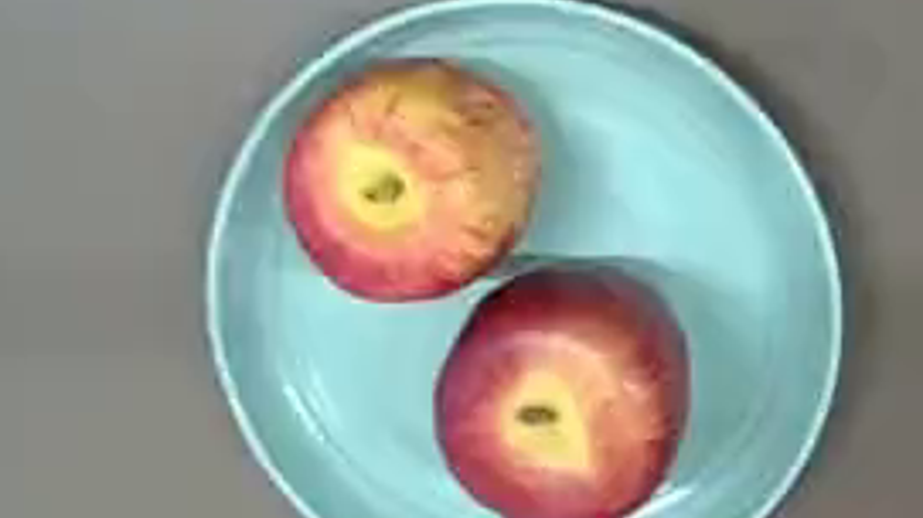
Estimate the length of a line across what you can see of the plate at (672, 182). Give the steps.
Actual size: about 19.9 cm
Edges: (209, 303), (839, 303)
Apparent size = 839 - 209 = 630 px
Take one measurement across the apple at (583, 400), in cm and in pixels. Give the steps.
Actual size: about 7.1 cm
Edges: (437, 400), (686, 400)
Apparent size = 686 - 437 = 249 px
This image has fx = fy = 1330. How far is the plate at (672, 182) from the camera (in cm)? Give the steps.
Distance = focal length * actual size / apparent size = 1330 * 19.9 / 630 = 42.0 cm
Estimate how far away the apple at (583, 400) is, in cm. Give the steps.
Distance = focal length * actual size / apparent size = 1330 * 7.1 / 249 = 37.9 cm
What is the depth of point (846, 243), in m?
0.420
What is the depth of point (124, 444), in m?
0.464
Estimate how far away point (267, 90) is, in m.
0.428
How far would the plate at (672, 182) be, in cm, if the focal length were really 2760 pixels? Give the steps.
Distance = focal length * actual size / apparent size = 2760 * 19.9 / 630 = 87.2 cm
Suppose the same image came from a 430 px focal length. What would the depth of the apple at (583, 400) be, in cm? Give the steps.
Distance = focal length * actual size / apparent size = 430 * 7.1 / 249 = 12.3 cm
